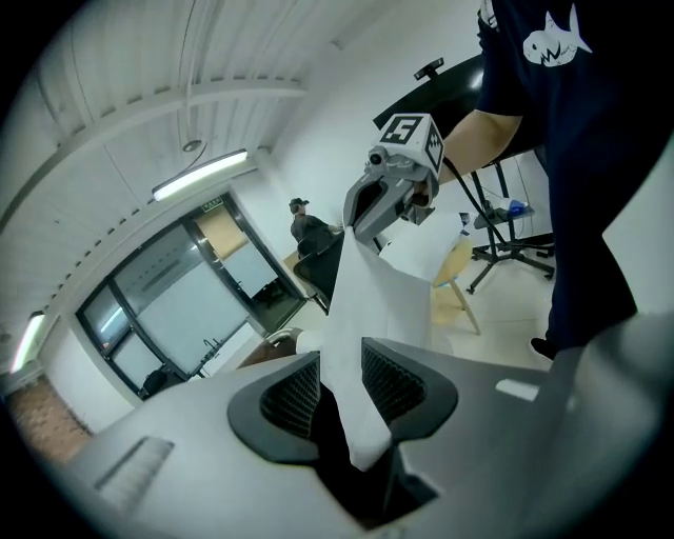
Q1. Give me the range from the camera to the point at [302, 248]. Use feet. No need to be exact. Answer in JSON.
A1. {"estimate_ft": 4}

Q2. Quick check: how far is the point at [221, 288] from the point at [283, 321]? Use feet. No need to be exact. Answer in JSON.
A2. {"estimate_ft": 4}

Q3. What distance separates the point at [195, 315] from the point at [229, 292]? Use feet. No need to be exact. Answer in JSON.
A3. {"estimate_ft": 2}

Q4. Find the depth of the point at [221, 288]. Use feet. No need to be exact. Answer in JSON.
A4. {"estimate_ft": 7}

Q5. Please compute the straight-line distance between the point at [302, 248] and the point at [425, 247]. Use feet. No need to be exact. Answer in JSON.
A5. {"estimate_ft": 3}

